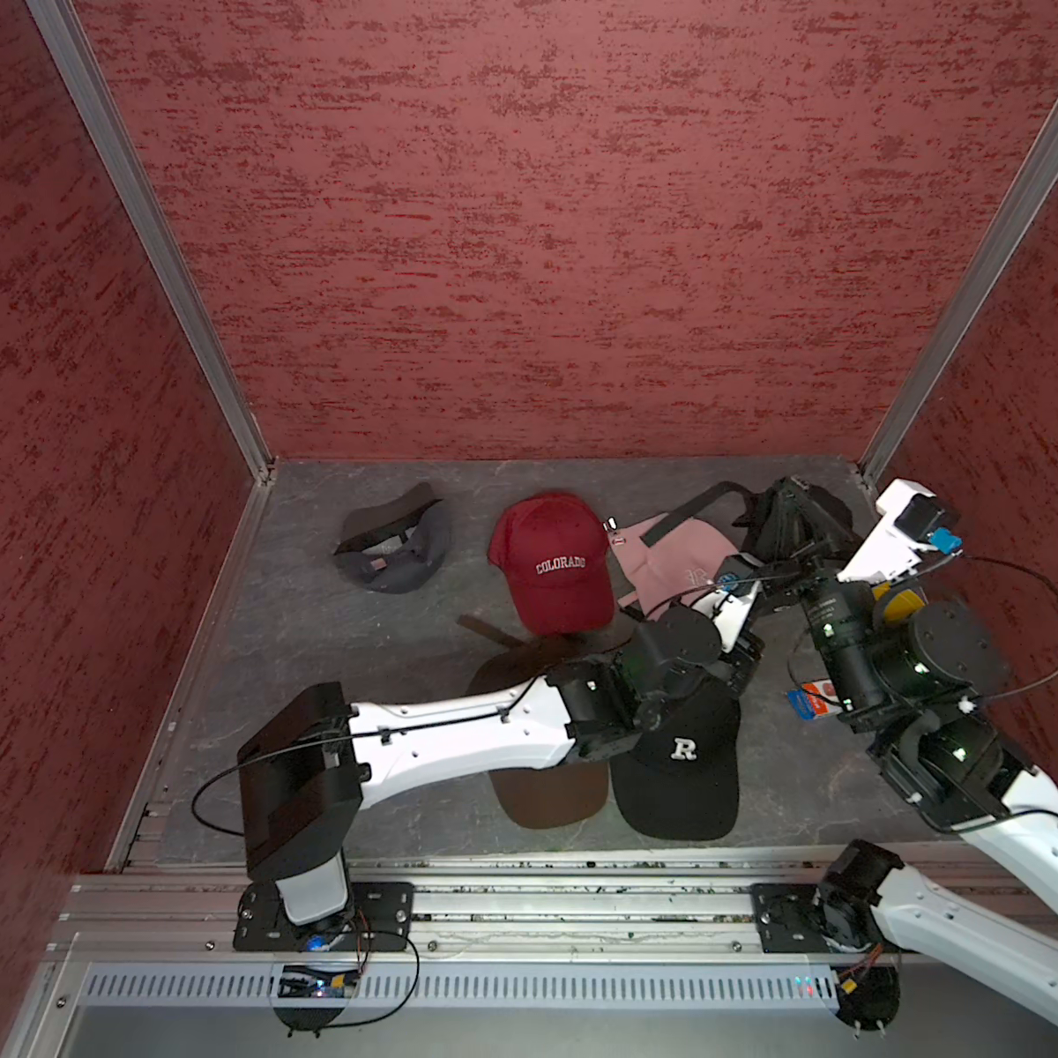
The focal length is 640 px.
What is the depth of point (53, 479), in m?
0.738
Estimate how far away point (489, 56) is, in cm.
74.5
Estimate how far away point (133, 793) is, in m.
0.895
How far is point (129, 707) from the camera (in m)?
0.874
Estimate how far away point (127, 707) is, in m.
0.870
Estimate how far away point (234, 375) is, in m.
1.112
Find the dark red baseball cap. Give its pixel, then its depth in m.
(555, 555), 0.996 m
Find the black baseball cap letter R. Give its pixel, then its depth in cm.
(682, 779), 84.8 cm
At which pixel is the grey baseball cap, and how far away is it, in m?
(391, 545), 1.087 m
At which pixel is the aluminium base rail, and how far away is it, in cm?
(467, 900), 77.4 cm
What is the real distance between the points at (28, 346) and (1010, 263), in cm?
126.7
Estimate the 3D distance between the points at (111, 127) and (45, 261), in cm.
20.8
